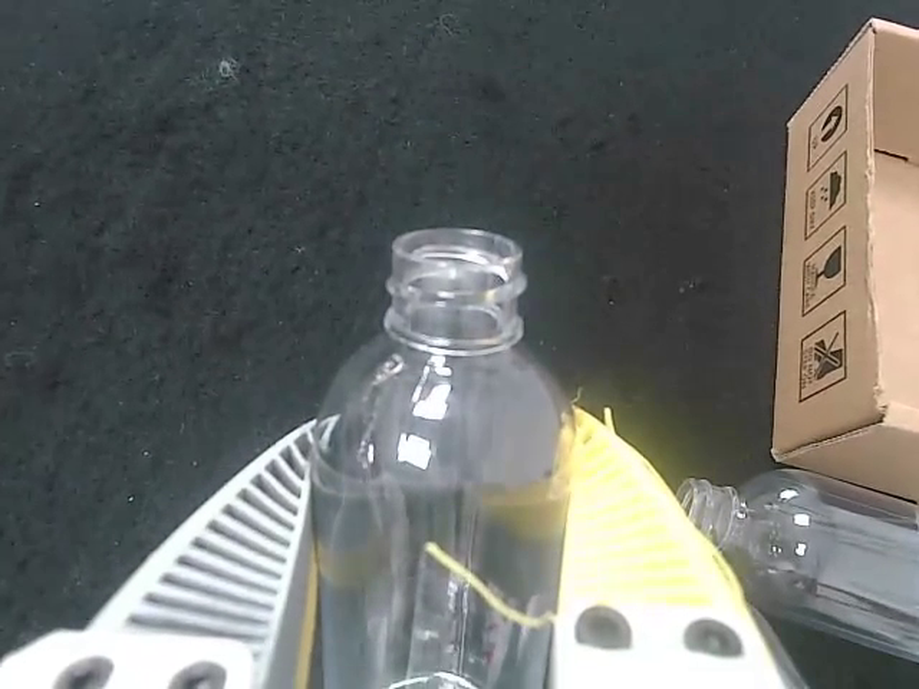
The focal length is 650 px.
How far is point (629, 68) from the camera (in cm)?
27.8
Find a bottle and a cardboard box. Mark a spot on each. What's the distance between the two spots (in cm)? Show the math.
Bottle: at (822, 551), depth ≈ 17.1 cm
Cardboard box: at (847, 373), depth ≈ 18.3 cm
Gap across the image ≈ 4.8 cm
Depth gap = 18.3 − 17.1 = 1.2 cm
Distance = √(gap across the image² + depth gap²) = √(4.8² + 1.2²) = 4.9 cm
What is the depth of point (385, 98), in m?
0.255
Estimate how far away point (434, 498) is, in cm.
9.4
